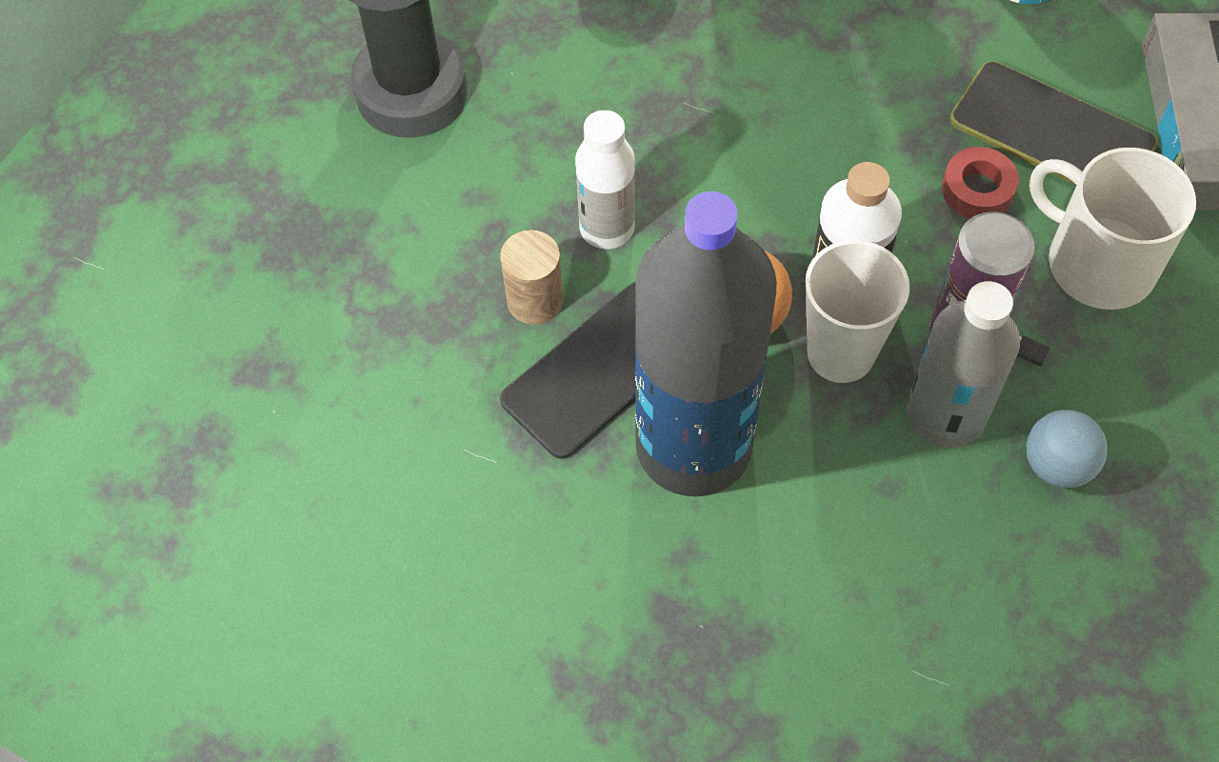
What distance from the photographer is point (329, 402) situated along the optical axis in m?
1.217

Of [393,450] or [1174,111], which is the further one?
[1174,111]

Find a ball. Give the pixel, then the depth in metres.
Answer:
(1067, 449), 1.131 metres

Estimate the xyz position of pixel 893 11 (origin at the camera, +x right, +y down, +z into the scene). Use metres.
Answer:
(0.248, -0.321, 1.385)

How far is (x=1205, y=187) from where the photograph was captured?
125.6cm

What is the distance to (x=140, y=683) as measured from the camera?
1.117m

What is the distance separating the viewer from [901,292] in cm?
114.7

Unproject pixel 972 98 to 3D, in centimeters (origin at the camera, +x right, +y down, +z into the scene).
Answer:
(30.4, -23.6, 133.0)

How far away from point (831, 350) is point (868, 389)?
0.212 ft

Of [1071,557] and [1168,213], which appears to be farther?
[1168,213]

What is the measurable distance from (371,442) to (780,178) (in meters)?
0.398

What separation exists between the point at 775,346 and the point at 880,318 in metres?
0.085

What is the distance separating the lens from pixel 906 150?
4.320ft

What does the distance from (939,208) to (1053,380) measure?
0.571ft

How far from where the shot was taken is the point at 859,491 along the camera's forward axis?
117.6 cm

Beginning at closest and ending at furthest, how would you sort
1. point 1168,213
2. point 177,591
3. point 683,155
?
point 177,591 → point 1168,213 → point 683,155

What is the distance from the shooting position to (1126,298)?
48.43 inches

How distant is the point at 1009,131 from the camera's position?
1314mm
